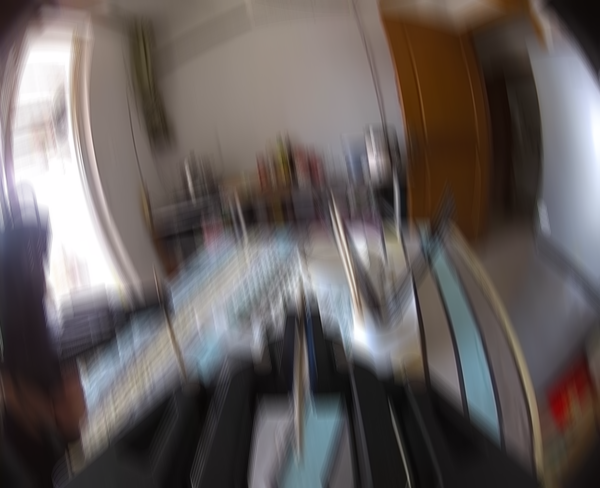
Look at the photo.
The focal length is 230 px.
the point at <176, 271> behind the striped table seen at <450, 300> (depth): 137cm
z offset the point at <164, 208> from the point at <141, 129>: 36cm
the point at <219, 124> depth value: 155cm
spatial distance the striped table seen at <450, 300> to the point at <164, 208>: 194cm
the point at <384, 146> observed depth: 119cm
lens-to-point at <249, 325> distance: 38cm
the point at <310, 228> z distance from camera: 175cm
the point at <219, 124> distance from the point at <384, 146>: 125cm
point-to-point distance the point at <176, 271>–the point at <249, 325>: 162cm
